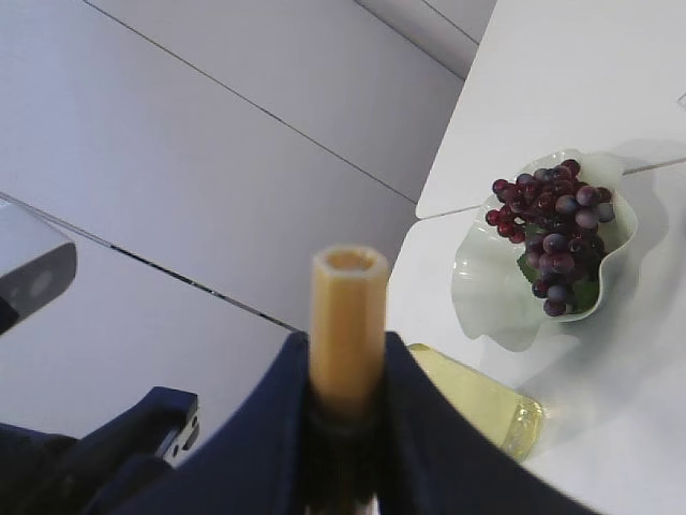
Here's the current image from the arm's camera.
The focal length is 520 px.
In this photo, of the point at (x=547, y=112) and the point at (x=92, y=43), the more distant one is the point at (x=92, y=43).
Between the point at (x=159, y=255) and the point at (x=476, y=84), the nearer to the camera turns out to be the point at (x=476, y=84).
The segment joining the point at (x=547, y=112) and the point at (x=155, y=148) has a length of 77 cm.
The depth of the point at (x=155, y=148) is 109 cm.
